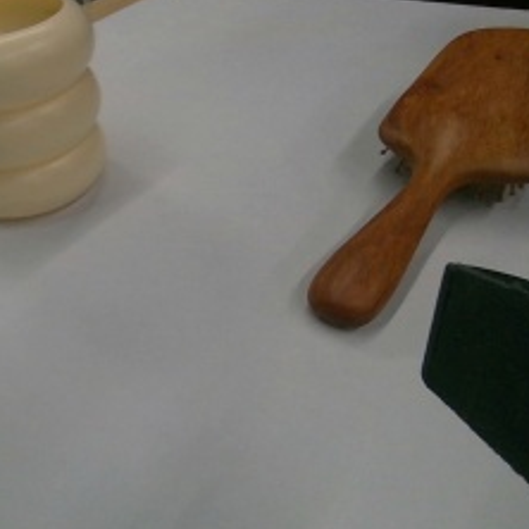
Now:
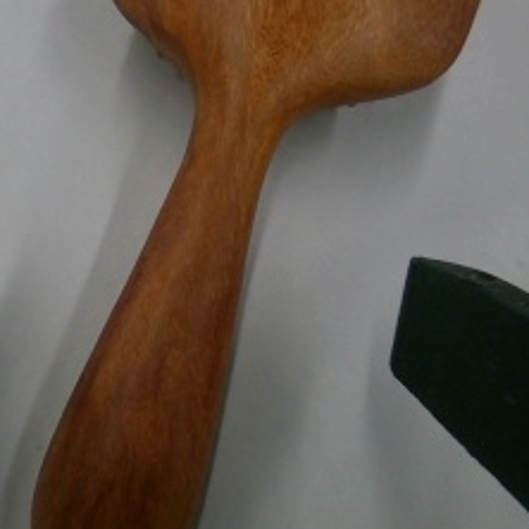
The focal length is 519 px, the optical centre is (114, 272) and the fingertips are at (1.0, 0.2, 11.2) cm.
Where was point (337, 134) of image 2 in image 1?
[491, 216]
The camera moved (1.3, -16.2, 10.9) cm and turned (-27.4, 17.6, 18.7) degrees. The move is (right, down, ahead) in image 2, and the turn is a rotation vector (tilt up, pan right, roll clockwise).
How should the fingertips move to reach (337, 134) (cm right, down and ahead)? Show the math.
Match in image 1: (491, 216)
Lens distortion: small
Corrected for the turn = (491, 216) rotated by (27.4, -17.6, -18.7) degrees = (262, -145)
Parallax in y = -145 − 134 = -279 px
Pixels from centre = -145 − 272 = -417 px
Depth = (focal length × move down − pixels from centre × move ahead) ÷ parallax = (519 × (-16.2) − (-417) × 10.9) ÷ (-279) = (-8407.8 − (-4545.3)) ÷ (-279) = -3862.5 ÷ (-279) = 13.8 cm
Right of the camera = (x − centre x) × depth ÷ focal length = (337 − 114) × 13.8 ÷ 519 = 5.9 cm
Down from the camera = (y − centre y) × depth ÷ focal length = (134 − 272) × 13.8 ÷ 519 = -3.7 cm
Offset = (right, down, depth) − fingertips = (5.9, -3.7, 13.8) − (1.0, 0.2, 11.2) = (4.9, -3.9, 2.6) cm
Between the fingers? no
